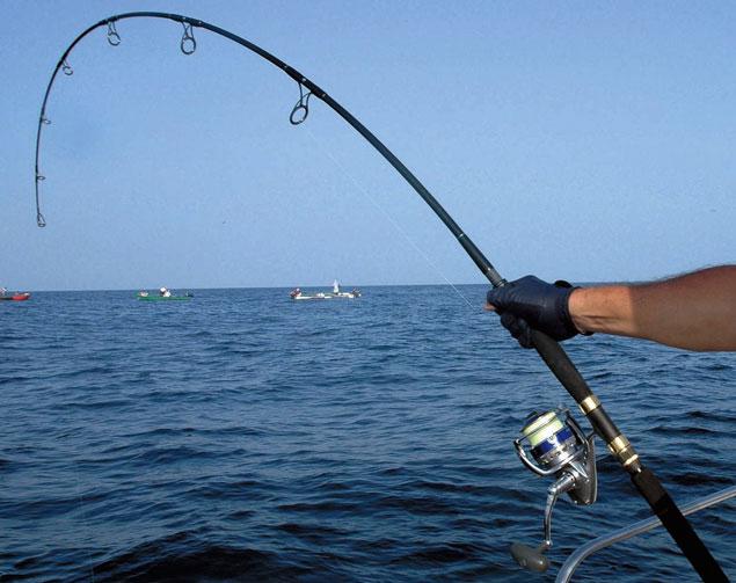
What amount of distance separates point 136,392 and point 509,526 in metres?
8.92

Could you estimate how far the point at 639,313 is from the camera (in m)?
1.64

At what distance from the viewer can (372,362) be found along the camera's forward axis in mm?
16641

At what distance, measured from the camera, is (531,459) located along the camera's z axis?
8.05 ft

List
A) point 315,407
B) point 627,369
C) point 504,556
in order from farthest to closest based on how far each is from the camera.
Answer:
point 627,369
point 315,407
point 504,556

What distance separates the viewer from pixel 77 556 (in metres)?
5.19

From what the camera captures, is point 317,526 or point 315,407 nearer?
point 317,526

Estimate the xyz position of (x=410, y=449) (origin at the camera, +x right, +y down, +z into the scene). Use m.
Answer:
(0.47, 1.72, 7.80)

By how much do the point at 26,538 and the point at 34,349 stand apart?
17.9 metres

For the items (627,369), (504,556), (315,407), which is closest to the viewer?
(504,556)

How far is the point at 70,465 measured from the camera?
301 inches

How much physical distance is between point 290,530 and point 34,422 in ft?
20.0

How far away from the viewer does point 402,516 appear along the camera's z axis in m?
5.76

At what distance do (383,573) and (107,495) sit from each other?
3084mm

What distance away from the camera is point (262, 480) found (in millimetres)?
6828

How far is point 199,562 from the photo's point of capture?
5000 mm

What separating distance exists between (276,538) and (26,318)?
4273 centimetres

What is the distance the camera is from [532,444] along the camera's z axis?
2.41 meters

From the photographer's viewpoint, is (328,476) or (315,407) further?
(315,407)

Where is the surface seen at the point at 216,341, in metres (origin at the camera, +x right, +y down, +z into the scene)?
(-5.13, 1.68, 24.11)

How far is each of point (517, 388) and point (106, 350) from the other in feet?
46.7

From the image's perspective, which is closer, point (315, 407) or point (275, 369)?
point (315, 407)

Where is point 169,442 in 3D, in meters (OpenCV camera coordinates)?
(-2.39, 1.82, 8.61)
